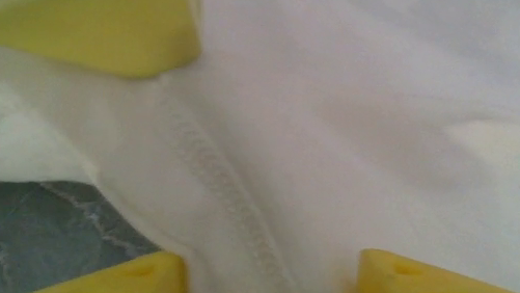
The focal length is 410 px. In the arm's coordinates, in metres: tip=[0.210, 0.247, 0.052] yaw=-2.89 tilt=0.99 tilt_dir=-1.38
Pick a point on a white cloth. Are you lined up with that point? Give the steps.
White cloth: pixel (391, 92)
Going straight down, the gripper lands at: (264, 288)
Error right in the image ≈ 0.053 m
Error up in the image ≈ 0.077 m
Image right, in the arm's axes = (cos(yaw), sin(yaw)) = (cos(-2.89), sin(-2.89)) = (-0.969, -0.249)
Image up, in the arm's axes = (-sin(yaw), cos(yaw)) = (0.249, -0.969)
Move = error right × image right + error up × image up = 0.053 × (-0.969, -0.249) + 0.077 × (0.249, -0.969) = (-0.032, -0.088) m
Target = tip + move = (0.210, 0.247) + (-0.032, -0.088) = (0.178, 0.159) m
Length of the move = √((-0.032)² + (-0.088)²) = 0.094 m
Lined up (within 0.02 m)? 0.094 ≥ 0.02, so no
